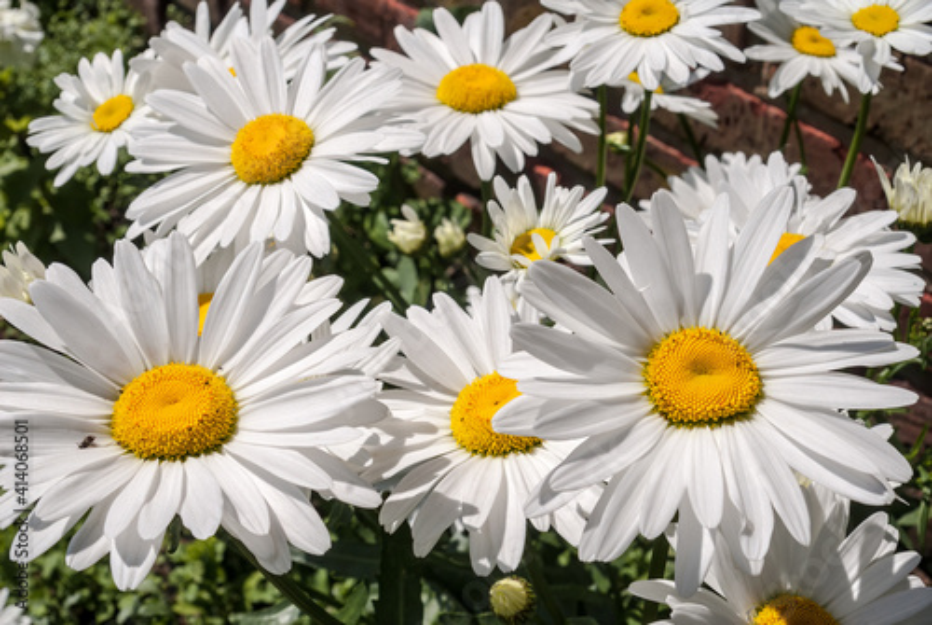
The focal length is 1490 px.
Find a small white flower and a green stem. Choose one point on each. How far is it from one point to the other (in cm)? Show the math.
Small white flower: at (92, 116), depth ≈ 54.6 cm
Green stem: at (640, 148), depth ≈ 48.2 cm
Offset in the image plane ≈ 19.5 cm
Depth offset = 54.6 − 48.2 = 6.4 cm
Distance = √(offset in the image plane² + depth offset²) = √(19.5² + 6.4²) = 20.5 cm
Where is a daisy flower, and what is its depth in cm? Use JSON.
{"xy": [701, 383], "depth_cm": 34.1}
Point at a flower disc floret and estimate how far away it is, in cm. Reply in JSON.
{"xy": [174, 413], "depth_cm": 35.4}
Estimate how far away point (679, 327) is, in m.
0.35
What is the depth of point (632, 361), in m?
0.34
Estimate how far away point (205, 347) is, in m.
0.37
